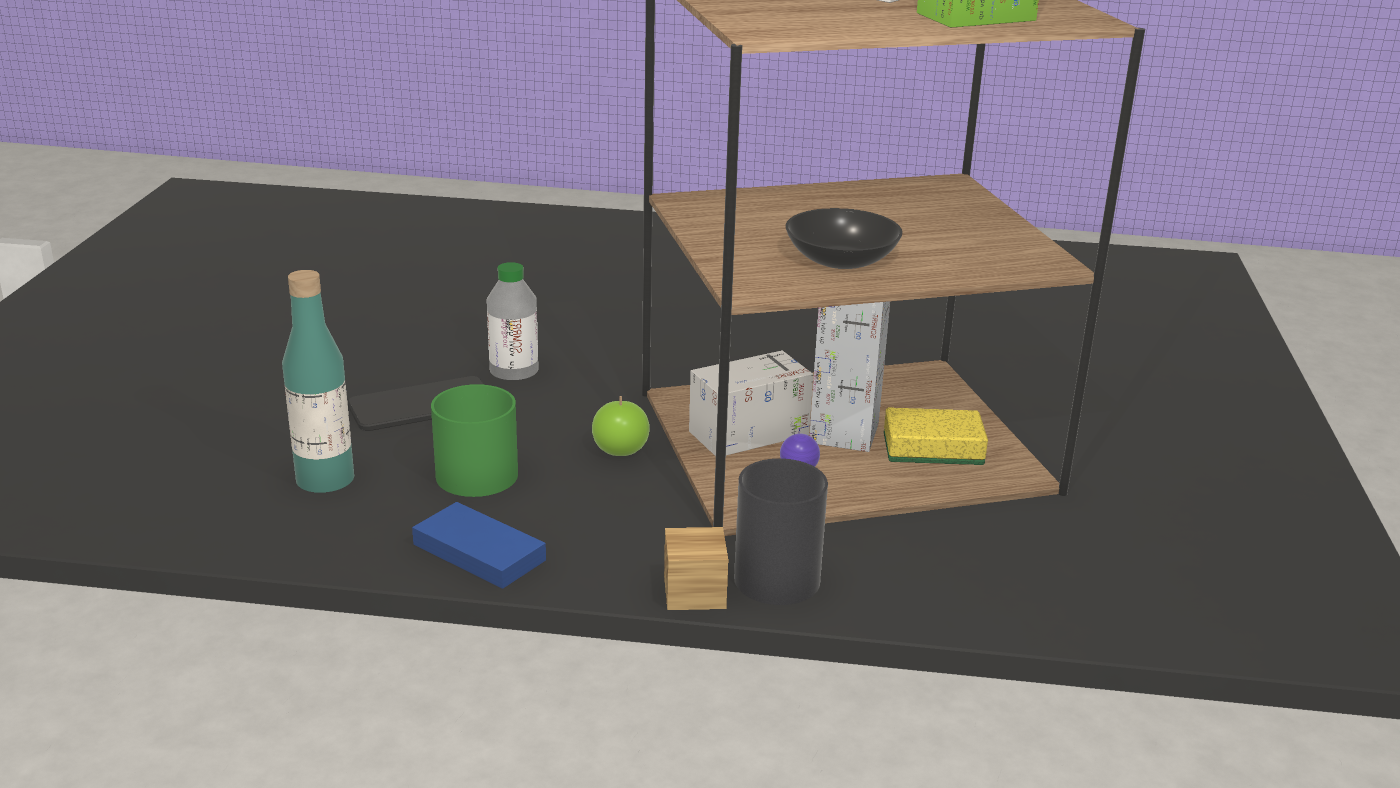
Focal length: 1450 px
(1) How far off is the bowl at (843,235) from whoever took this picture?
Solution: Around 1.48 meters
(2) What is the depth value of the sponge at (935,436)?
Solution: Around 1.57 meters
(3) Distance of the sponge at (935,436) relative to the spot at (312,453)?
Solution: Around 0.66 meters
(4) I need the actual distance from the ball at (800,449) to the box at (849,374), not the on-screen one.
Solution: Around 0.10 meters
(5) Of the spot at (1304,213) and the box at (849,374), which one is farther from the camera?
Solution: The spot at (1304,213)
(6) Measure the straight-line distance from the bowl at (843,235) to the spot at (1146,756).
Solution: Around 1.40 meters
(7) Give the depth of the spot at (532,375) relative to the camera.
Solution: Around 1.76 meters
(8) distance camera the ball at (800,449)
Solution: Around 1.53 meters
